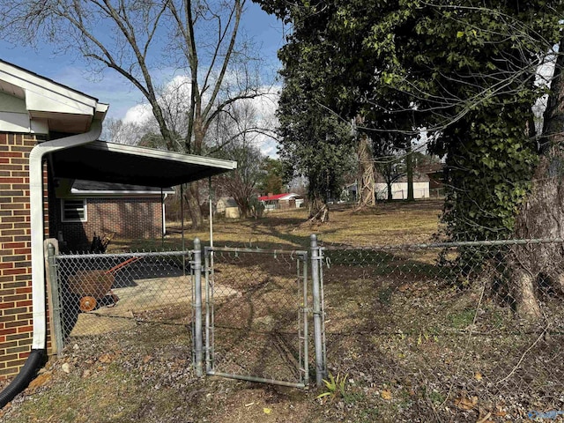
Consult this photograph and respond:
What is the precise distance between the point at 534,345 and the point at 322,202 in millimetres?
16500

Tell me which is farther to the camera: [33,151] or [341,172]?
[341,172]

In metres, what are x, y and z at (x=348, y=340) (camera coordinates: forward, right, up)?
(4.23, 0.76, -1.48)

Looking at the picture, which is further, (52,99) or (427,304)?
(427,304)

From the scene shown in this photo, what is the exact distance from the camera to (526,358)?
3.46 m

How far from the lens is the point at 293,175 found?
20219 mm

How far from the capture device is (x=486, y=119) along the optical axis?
4633mm

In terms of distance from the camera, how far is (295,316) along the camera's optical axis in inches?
207

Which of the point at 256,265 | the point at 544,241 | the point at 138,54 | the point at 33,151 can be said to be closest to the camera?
the point at 544,241

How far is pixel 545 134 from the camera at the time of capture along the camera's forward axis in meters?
4.49

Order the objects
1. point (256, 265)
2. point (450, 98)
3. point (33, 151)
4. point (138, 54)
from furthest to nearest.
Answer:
point (138, 54) > point (256, 265) > point (450, 98) > point (33, 151)

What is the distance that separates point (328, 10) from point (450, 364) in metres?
5.68

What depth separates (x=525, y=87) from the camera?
14.6 feet

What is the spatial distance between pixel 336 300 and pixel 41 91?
4732 mm

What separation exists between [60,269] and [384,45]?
196 inches

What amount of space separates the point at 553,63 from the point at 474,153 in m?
1.27

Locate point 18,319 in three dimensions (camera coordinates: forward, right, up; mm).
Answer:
(3918, -2785, -1143)

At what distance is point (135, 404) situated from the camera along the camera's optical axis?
10.6 ft

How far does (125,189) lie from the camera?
63.5 feet

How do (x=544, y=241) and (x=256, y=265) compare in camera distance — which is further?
(x=256, y=265)

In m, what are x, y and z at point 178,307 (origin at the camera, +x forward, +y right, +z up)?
(6.12, -1.71, -1.58)

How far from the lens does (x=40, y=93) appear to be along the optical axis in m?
3.77

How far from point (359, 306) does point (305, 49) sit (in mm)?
4427
